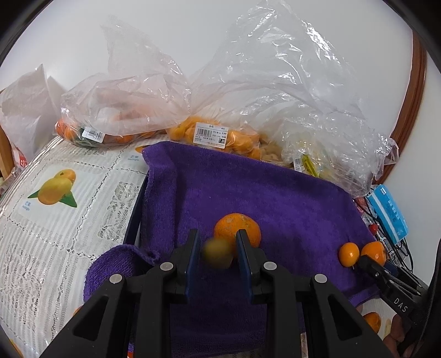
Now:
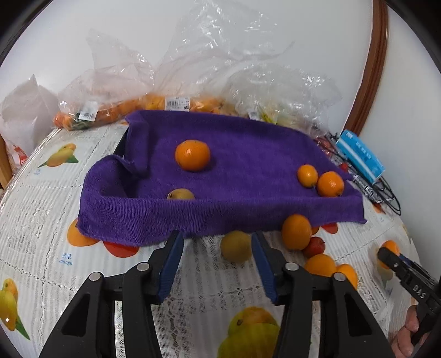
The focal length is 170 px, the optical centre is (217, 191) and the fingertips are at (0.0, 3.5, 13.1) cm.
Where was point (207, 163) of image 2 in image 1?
[254, 250]
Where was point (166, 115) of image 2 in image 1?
[198, 154]
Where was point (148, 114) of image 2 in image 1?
[174, 149]
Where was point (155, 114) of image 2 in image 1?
[184, 151]
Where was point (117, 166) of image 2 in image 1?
[133, 260]
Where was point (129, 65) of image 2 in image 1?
[157, 75]
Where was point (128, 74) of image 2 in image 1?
[154, 87]
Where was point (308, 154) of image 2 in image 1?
[346, 218]
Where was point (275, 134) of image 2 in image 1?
[318, 191]
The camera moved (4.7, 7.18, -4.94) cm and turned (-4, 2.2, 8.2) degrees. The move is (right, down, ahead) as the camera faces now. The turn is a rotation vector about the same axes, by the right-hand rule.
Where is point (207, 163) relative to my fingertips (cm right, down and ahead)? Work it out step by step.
In image 1: (254, 250)
Lens distortion: small
With the camera's turn undone = (254, 250) rotated by (4, -2.2, -8.2) degrees = (254, 231)
Parallax in y = 231 - 163 = 68 px
Pixels from centre = 231 - 191 = 40 px
Depth = (focal length * move down - pixels from centre * move ahead) / parallax = (170 * 7.18 - 40 * (-4.94)) / 68 = (1220.6 - (-197.6)) / 68 = 1418.2 / 68 = 20.9 cm
Right of the camera = (x - centre x) * depth / focal length = (207 - 217) * 20.9 / 170 = -1.2 cm
Down from the camera = (y - centre y) * depth / focal length = (163 - 191) * 20.9 / 170 = -3.4 cm
From the fingertips = (right, down, depth) - fingertips = (-1.2, -3.4, 20.9) - (0.0, 3.5, 13.1) = (-1.2, -6.9, 7.8) cm
Would the fingertips close on that exact spot? no
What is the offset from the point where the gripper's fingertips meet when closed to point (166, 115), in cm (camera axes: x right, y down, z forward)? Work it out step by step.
In image 1: (198, 154)
Lens distortion: too large to triangulate
Estimated depth ≈ 25.6 cm
Right of the camera ≈ -8.6 cm
Down from the camera ≈ -12.8 cm
From the fingertips = (right, down, depth) - fingertips = (-8.6, -12.8, 25.6) - (0.0, 3.5, 13.1) = (-8.6, -16.3, 12.5) cm
Would the fingertips close on that exact spot? no
